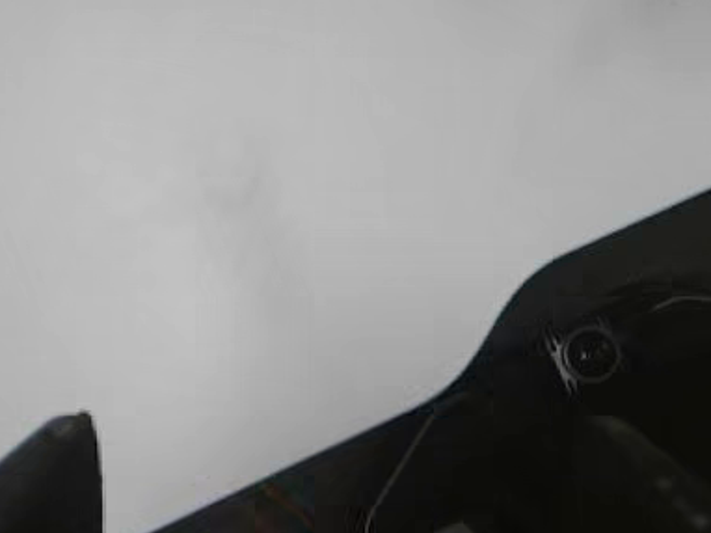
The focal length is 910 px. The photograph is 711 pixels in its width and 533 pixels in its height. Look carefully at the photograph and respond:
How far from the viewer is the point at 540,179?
33.2 cm

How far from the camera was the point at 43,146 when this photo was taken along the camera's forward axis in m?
0.32

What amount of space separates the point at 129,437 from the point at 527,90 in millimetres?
187

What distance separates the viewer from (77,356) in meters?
0.32

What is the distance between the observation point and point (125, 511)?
0.31m

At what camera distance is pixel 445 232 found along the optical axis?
0.33 metres

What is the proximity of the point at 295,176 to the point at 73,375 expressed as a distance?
10.4 centimetres

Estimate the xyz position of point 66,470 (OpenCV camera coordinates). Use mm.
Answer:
(-33, 23, 104)

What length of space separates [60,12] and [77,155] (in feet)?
0.17

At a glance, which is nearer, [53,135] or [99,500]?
[99,500]

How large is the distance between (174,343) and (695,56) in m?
0.21

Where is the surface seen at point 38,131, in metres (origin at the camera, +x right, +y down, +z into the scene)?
(-0.113, -0.048, 0.320)

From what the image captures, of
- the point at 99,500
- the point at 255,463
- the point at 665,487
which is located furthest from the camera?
the point at 255,463

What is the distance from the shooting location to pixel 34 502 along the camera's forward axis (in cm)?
9.5

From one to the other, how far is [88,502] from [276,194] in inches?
8.63

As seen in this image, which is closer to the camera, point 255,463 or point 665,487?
point 665,487

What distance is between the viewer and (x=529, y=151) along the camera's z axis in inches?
13.09

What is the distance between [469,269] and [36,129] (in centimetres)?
16.2

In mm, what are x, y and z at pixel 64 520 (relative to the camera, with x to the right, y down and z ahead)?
(-33, 29, 104)

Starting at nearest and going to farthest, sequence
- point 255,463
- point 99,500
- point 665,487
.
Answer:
1. point 665,487
2. point 99,500
3. point 255,463

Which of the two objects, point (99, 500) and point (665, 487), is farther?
point (99, 500)

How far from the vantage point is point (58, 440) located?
0.11 meters

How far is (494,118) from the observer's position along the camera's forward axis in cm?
33.3
